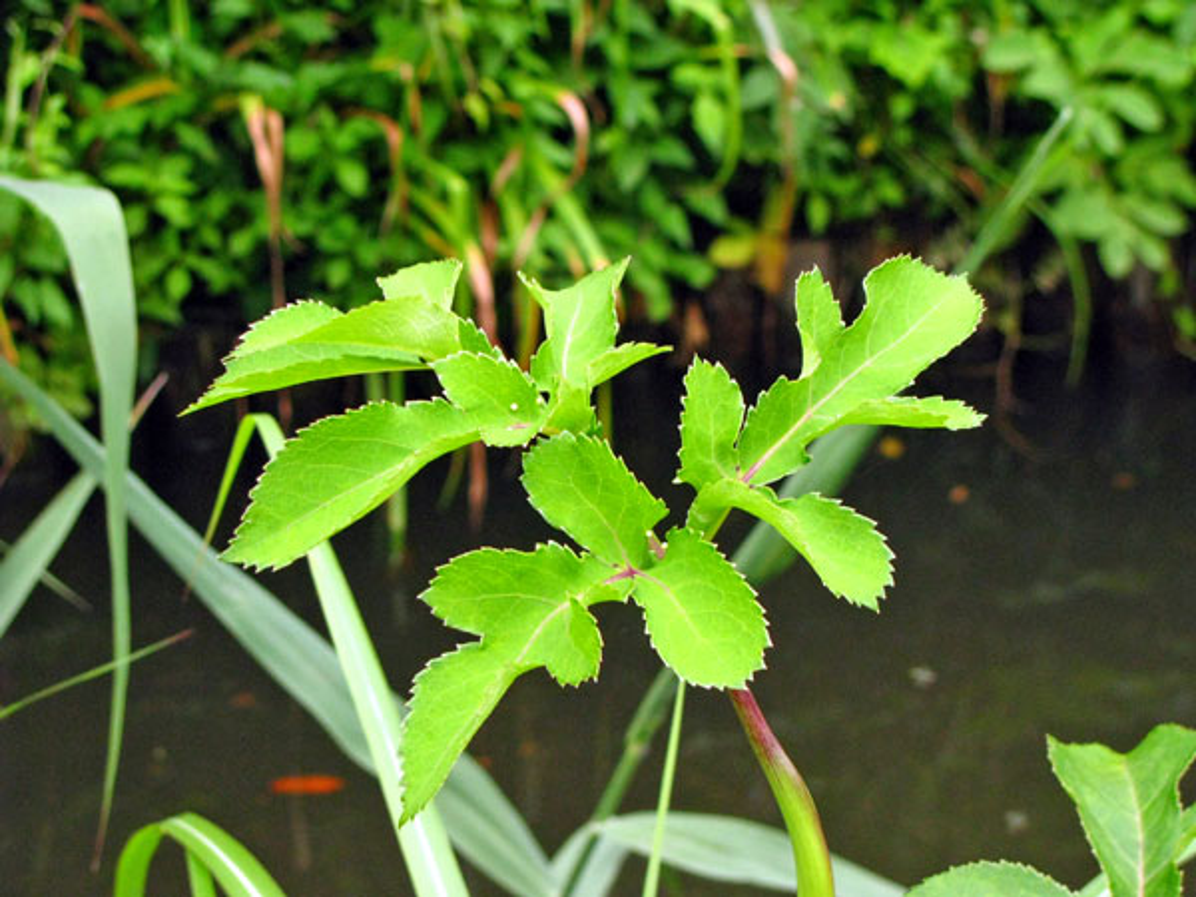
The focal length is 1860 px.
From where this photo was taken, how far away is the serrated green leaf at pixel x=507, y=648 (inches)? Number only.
16.3
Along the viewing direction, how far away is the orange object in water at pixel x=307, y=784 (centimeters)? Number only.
141.8
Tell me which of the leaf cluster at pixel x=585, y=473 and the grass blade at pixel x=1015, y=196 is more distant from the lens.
grass blade
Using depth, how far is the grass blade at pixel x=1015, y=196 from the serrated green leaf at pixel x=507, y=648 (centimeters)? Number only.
35.5
